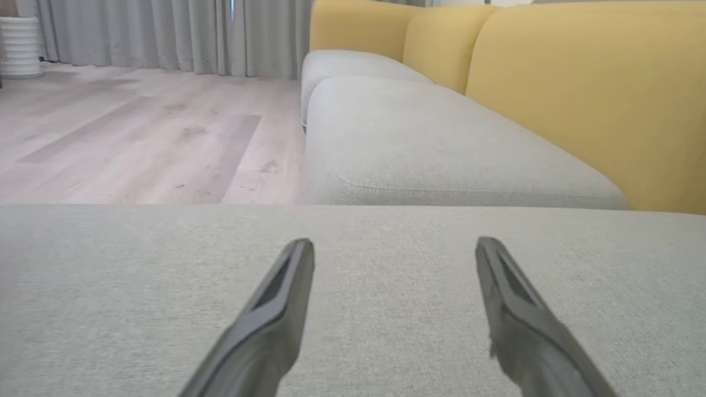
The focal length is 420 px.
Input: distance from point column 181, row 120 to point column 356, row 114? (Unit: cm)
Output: 146.7 centimeters.
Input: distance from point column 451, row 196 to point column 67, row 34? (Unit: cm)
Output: 378.5 centimeters.
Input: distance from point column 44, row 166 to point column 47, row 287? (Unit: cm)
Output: 144.1 centimeters.
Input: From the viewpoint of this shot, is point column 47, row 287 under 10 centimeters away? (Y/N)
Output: N.
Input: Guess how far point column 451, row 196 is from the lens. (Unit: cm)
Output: 63.3 centimeters.
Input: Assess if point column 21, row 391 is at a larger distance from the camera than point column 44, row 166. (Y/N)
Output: N.
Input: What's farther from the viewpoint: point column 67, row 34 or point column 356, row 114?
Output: Point column 67, row 34.
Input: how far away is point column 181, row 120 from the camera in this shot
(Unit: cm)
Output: 212.7 centimeters.
